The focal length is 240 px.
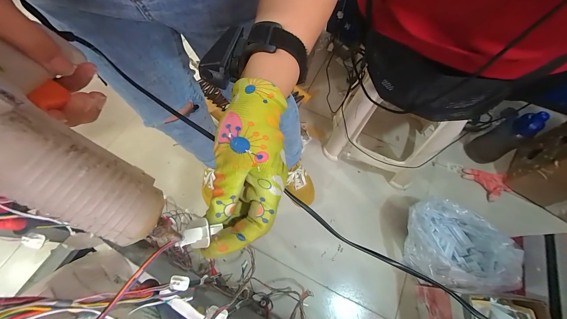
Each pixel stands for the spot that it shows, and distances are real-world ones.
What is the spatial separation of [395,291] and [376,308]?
0.287ft

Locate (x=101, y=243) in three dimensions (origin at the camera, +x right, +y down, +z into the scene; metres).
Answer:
(-0.387, 0.178, 0.513)

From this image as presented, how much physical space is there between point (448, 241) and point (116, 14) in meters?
0.940

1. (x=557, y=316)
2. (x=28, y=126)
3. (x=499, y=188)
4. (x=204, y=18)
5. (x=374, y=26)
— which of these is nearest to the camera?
(x=28, y=126)

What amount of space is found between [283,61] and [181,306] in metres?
0.501

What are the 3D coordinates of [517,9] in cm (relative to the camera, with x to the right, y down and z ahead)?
(28.9, -18.5, 29.8)

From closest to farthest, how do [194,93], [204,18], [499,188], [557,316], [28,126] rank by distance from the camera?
[28,126], [204,18], [194,93], [557,316], [499,188]

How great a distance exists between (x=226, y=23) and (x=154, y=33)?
0.405 feet

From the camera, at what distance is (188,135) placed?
1.970 feet

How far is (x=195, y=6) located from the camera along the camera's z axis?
1.164 ft

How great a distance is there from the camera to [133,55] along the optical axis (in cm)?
39.0

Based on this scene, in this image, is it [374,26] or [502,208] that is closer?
[374,26]

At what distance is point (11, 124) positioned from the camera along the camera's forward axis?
11.5 cm

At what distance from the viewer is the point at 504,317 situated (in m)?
0.583

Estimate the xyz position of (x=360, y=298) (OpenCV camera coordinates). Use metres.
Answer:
(0.252, 0.454, 0.788)

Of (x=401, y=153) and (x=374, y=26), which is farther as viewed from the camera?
(x=401, y=153)

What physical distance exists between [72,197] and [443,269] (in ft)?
2.778

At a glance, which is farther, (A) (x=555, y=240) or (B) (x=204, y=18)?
(A) (x=555, y=240)

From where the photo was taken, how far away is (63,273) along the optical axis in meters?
0.403

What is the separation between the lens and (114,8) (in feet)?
1.075

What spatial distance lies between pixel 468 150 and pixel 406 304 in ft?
2.237

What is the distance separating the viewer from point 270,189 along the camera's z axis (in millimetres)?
190

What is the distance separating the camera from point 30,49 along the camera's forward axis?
0.539 ft
